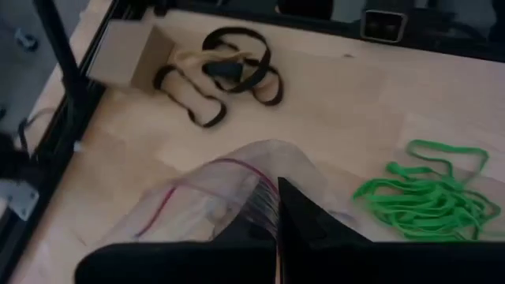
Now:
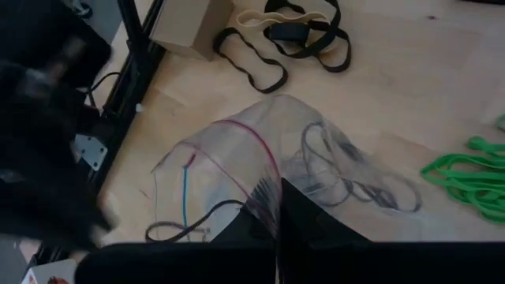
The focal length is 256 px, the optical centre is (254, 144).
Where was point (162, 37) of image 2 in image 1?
[100, 74]
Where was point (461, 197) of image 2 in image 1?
[385, 219]
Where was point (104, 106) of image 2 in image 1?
[37, 147]
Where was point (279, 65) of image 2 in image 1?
[218, 100]
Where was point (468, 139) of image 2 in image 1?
[385, 164]
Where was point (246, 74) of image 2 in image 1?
[186, 109]
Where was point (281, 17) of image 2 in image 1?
[217, 55]
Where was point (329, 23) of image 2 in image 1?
[260, 60]
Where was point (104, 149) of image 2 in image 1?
[35, 195]
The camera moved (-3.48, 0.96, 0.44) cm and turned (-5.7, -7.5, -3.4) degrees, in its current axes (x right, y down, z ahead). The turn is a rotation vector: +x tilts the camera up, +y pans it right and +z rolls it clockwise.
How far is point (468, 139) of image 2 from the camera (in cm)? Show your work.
Match in image 1: (385, 164)
Lens distortion: small
Corrected for the turn = (385, 164) rotated by (5.7, 7.5, 3.4) degrees = (429, 148)
Shift in x = 429 - 468 = -39 px
Pixels from centre = 429 - 254 = 175 px
Depth = (focal length * move right - pixels from centre * move ahead) / shift = (256 * (-3.48) - 175 * 0.44) / (-39) = (-890.88 - 77) / (-39) = -967.88 / (-39) = 24.8 cm
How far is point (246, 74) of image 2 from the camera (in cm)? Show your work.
Match in image 1: (186, 109)
Lens distortion: small
Corrected for the turn = (186, 109) rotated by (5.7, 7.5, 3.4) degrees = (223, 81)
Shift in x = 223 - 246 = -23 px
Pixels from centre = 223 - 254 = -31 px
Depth = (focal length * move right - pixels from centre * move ahead) / shift = (256 * (-3.48) - (-31) * 0.44) / (-23) = (-890.88 - (-13.64)) / (-23) = -877.24 / (-23) = 38.1 cm
